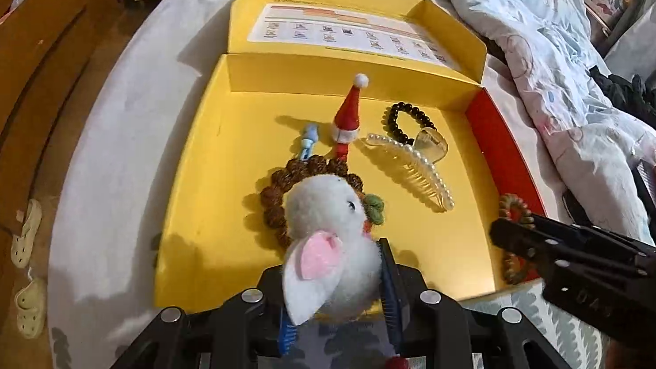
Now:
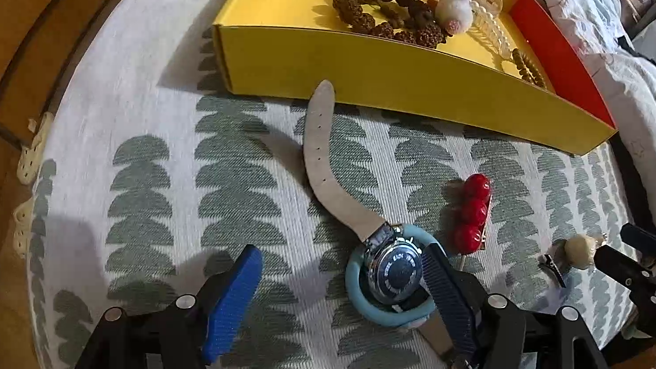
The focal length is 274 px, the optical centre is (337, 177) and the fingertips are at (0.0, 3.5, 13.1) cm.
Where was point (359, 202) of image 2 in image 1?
out of view
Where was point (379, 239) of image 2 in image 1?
out of view
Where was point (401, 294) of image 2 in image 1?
out of view
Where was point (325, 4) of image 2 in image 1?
[255, 192]
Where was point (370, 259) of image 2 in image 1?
out of view
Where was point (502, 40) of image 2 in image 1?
[444, 193]
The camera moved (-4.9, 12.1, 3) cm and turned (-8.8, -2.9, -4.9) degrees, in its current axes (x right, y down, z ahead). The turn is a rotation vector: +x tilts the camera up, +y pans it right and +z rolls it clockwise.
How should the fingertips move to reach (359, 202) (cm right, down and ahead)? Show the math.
In image 1: out of view, so can't triangulate
Depth: about 16.1 cm
Right of the camera = (x - centre x) * depth / focal length = (359 - 337) * 16.1 / 274 = 1.3 cm
Down from the camera = (y - centre y) * depth / focal length = (202 - 177) * 16.1 / 274 = 1.5 cm
Offset = (right, down, depth) - fingertips = (1.3, 1.5, 16.1) - (0.0, 3.5, 13.1) = (1.3, -2.0, 3.0) cm
Would the fingertips close on that exact spot? no
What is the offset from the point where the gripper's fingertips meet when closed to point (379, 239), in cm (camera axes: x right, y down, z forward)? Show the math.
In image 1: out of view, so can't triangulate
Depth: about 14.4 cm
Right of the camera = (x - centre x) * depth / focal length = (379 - 337) * 14.4 / 274 = 2.2 cm
Down from the camera = (y - centre y) * depth / focal length = (239 - 177) * 14.4 / 274 = 3.3 cm
Offset = (right, down, depth) - fingertips = (2.2, 3.3, 14.4) - (0.0, 3.5, 13.1) = (2.2, -0.2, 1.3) cm
Would the fingertips close on that exact spot? maybe
